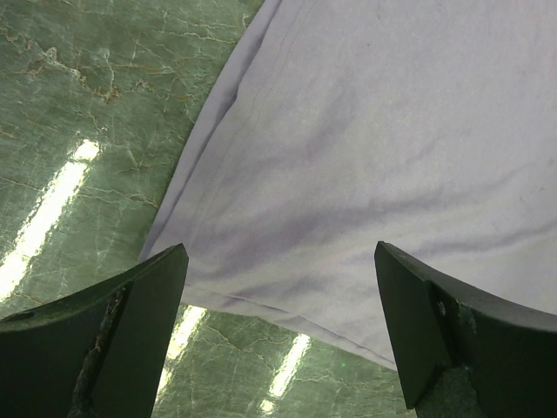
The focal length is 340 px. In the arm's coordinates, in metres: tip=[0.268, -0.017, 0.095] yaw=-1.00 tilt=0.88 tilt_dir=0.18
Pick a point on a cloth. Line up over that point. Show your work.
Cloth: pixel (360, 124)
Where the gripper would land: (227, 228)
Offset right in the image ≈ 0.104 m
Offset up in the image ≈ 0.075 m
Image right, in the arm's axes = (cos(yaw), sin(yaw)) = (cos(-1.00), sin(-1.00)) = (0.540, -0.841)
Image up, in the arm's axes = (-sin(yaw), cos(yaw)) = (0.841, 0.540)
Move = offset right × image right + offset up × image up = 0.104 × (0.540, -0.841) + 0.075 × (0.841, 0.540) = (0.119, -0.047) m
Goal = tip + move = (0.268, -0.017) + (0.119, -0.047) = (0.387, -0.064) m
Distance to move = √(0.119² + (-0.047)²) = 0.128 m
Lined up already (within 0.02 m)? 0.128 ≥ 0.02, so no
